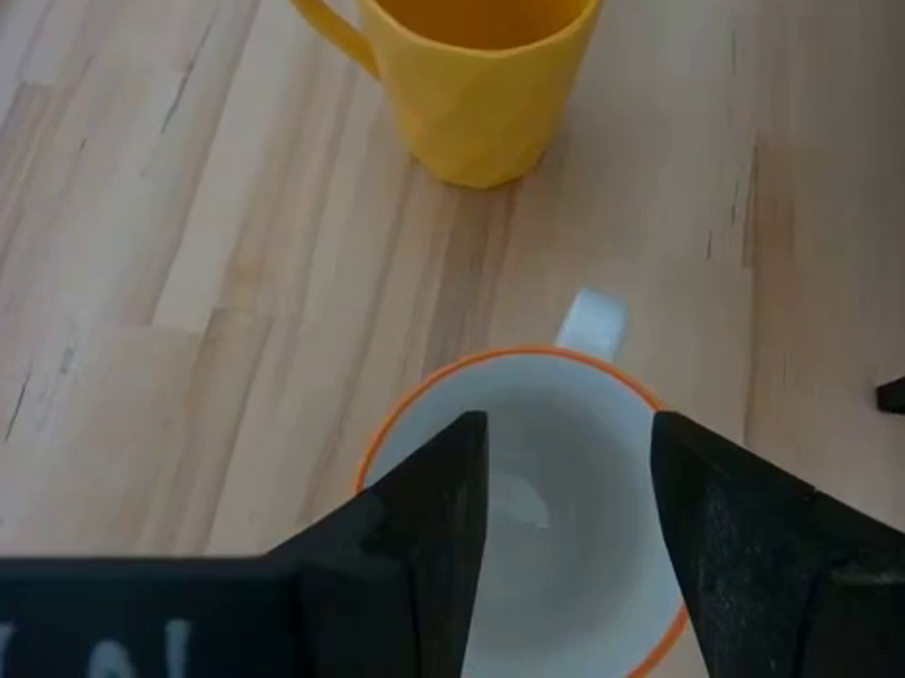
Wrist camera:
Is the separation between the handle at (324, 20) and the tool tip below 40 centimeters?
yes
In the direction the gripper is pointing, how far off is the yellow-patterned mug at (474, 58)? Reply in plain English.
11.9 centimeters.
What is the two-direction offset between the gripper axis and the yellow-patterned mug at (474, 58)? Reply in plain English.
Translate 2.7 centimeters to the left and 7.2 centimeters up.
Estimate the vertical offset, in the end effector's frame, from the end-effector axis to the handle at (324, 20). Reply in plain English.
The up/down offset of the handle at (324, 20) from the tool axis, in the end effector's frame, is 8.9 centimeters up.
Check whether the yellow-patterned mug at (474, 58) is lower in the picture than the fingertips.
No.
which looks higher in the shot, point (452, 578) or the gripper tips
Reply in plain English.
In the shot, the gripper tips appear higher than point (452, 578).
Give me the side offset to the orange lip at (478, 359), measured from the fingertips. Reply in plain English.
That's 2.2 centimeters to the left.
